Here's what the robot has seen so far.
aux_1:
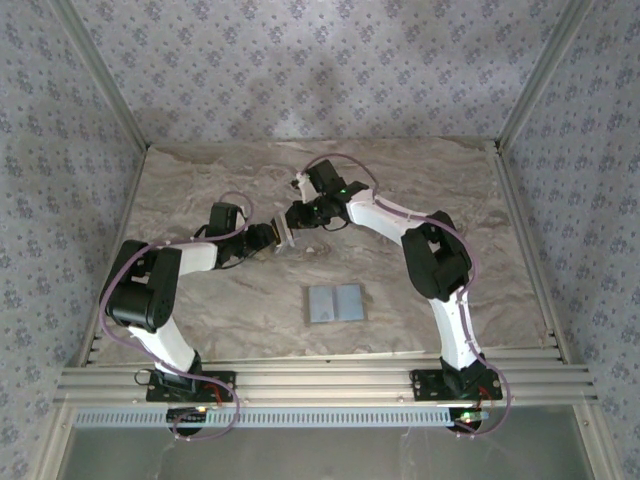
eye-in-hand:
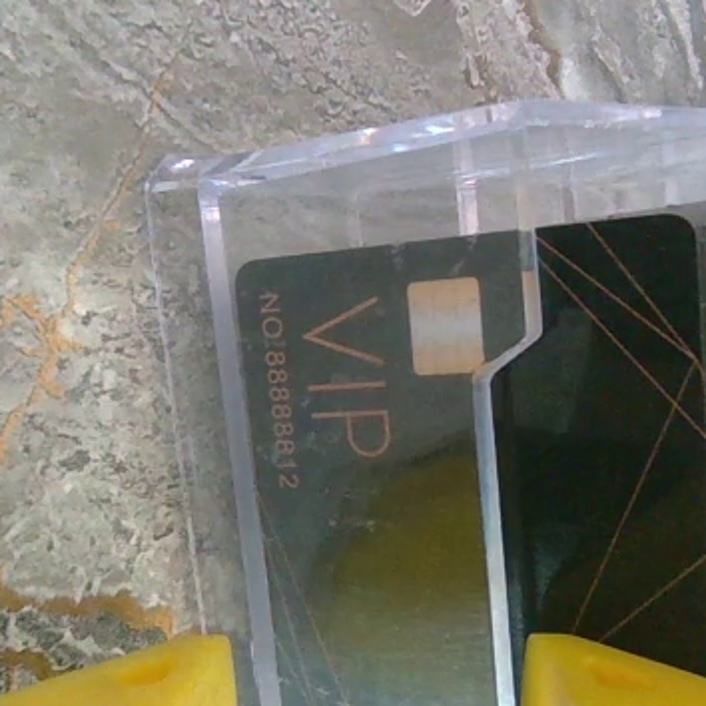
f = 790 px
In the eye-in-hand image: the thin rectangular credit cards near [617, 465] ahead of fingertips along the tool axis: 1 cm
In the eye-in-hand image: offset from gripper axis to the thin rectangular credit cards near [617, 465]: 3 cm to the right and 2 cm up
